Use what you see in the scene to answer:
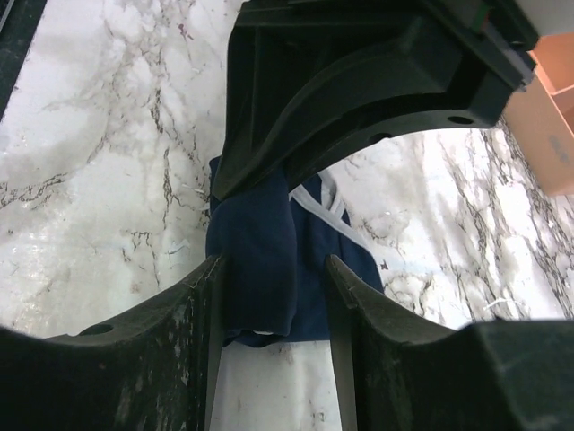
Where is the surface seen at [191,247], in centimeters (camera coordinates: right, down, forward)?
(-4.9, 1.5, 17.7)

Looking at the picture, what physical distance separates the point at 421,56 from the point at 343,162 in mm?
157

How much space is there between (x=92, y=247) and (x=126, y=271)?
18 millimetres

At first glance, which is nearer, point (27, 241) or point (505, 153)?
point (27, 241)

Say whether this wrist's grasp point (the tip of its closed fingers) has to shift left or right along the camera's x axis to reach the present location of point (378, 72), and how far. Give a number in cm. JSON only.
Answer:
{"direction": "right", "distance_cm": 2.9}

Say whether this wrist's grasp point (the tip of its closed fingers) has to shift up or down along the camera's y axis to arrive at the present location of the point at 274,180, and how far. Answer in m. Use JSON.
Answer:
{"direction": "up", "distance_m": 0.036}

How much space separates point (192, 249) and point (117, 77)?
0.361 ft

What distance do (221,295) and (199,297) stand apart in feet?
0.102

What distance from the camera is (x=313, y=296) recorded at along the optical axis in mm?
180

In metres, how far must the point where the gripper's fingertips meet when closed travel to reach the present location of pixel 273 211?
0.023

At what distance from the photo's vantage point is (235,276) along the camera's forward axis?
5.72 inches

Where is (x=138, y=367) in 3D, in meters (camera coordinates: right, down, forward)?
(-0.027, 0.026, 0.061)

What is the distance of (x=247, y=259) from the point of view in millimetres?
147

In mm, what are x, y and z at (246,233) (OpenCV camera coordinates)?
(-19, 7, 150)

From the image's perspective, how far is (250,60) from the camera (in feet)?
0.504

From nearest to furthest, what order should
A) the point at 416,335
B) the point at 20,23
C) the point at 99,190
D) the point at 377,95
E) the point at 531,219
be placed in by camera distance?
the point at 416,335 → the point at 377,95 → the point at 99,190 → the point at 20,23 → the point at 531,219

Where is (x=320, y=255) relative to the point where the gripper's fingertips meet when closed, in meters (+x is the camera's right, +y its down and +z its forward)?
(0.022, 0.000, 0.040)

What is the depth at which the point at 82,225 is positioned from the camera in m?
0.161

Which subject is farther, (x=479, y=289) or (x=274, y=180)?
(x=479, y=289)

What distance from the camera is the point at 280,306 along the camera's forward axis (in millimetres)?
145

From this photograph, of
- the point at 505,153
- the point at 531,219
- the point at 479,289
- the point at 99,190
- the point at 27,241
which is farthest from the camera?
the point at 505,153

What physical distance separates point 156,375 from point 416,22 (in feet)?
0.306

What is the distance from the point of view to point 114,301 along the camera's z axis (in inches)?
6.05

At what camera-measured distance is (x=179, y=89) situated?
0.212 metres

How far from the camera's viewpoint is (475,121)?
0.354 ft

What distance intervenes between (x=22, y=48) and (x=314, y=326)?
21.1cm

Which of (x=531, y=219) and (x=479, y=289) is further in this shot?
(x=531, y=219)
